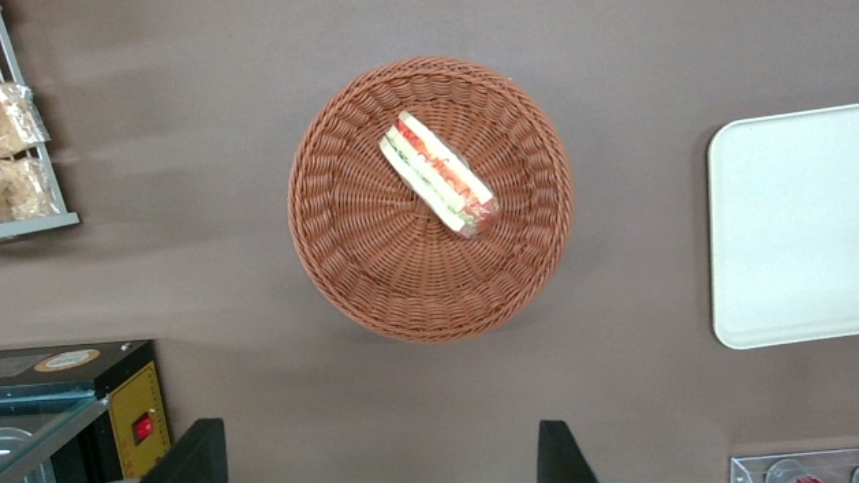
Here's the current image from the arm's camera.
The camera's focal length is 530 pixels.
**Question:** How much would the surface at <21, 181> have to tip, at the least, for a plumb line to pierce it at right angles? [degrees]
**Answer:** 15

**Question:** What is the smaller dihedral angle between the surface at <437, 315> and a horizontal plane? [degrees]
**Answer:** 50

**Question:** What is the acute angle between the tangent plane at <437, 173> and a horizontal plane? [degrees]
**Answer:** 41

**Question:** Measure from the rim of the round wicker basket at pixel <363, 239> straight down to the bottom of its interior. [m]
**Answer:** 0.044

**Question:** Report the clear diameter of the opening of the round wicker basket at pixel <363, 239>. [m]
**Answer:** 0.274

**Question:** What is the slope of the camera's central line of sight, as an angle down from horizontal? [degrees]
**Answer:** 80

